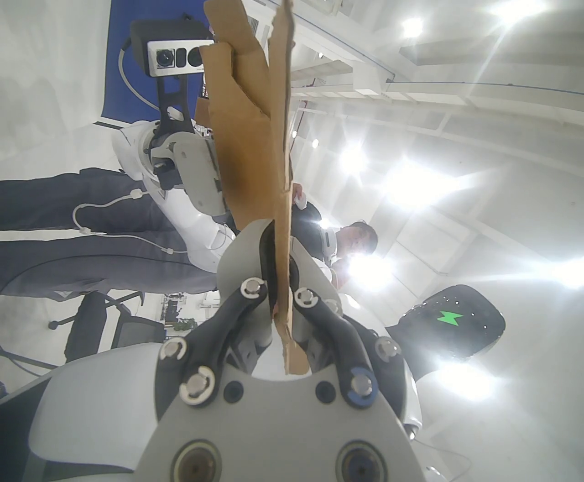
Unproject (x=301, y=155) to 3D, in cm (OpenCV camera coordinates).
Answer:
(61.7, -292.5, 751.9)

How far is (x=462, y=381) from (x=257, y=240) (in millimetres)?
5324

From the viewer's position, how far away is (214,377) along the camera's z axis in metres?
0.06

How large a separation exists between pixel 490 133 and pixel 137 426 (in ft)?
19.32

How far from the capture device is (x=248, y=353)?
3.29 inches

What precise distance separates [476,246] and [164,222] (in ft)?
16.16

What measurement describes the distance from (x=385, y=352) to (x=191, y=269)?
2.459 ft

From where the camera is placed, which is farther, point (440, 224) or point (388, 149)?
point (388, 149)

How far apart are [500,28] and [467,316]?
17.305ft

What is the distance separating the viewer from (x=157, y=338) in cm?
186.6

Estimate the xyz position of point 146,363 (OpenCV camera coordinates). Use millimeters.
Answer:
(-226, 201, 348)

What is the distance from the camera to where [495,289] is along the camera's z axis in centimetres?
346.0

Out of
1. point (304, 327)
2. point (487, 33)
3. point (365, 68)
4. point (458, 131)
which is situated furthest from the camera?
point (365, 68)

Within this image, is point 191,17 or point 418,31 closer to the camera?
point 191,17

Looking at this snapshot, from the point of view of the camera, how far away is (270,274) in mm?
109

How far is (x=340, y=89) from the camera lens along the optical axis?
5.56 metres

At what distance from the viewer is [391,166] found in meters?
5.19

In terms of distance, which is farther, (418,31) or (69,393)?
(418,31)

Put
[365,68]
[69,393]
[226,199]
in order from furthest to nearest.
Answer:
[365,68] > [69,393] > [226,199]

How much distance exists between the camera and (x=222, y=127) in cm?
14.7

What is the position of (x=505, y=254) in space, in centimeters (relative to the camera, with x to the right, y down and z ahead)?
(365.2, 22.6, 337.6)

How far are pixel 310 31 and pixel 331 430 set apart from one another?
20.068ft

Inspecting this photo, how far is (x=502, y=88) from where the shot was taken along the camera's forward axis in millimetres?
3446
